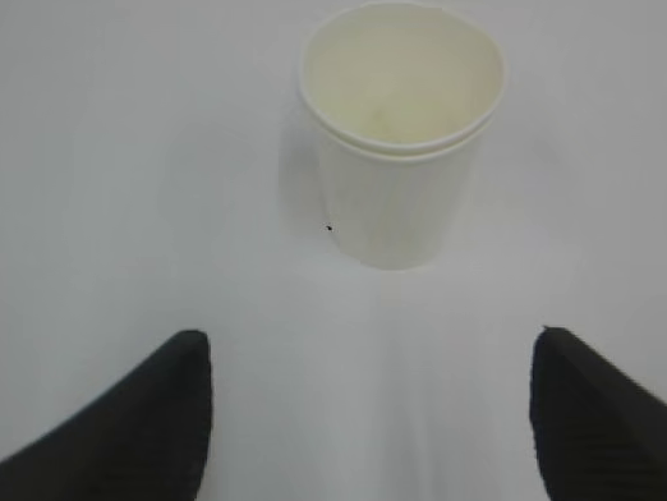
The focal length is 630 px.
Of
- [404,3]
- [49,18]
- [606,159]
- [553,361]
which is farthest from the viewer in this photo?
[49,18]

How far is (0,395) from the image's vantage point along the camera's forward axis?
0.756 ft

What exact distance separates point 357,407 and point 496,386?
0.051 m

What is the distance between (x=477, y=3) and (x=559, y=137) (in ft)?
0.363

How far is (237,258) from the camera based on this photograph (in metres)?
0.261

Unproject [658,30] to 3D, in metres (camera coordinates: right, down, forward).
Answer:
(0.182, -0.124, 0.341)

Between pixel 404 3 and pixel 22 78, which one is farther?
pixel 22 78

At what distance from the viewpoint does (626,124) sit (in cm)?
30.1

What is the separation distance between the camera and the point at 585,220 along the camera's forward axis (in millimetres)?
269

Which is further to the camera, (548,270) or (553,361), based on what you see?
(548,270)

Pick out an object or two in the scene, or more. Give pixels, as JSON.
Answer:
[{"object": "paper cup", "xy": [401, 132]}]

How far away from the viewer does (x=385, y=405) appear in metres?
0.226

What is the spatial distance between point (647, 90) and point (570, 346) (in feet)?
0.858

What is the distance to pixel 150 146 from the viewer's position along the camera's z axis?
0.974ft

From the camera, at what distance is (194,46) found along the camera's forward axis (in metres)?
0.337

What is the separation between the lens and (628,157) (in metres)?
0.289

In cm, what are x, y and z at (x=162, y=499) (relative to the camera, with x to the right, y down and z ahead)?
(-2.5, 3.6, 9.6)

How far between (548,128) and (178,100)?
0.602 feet
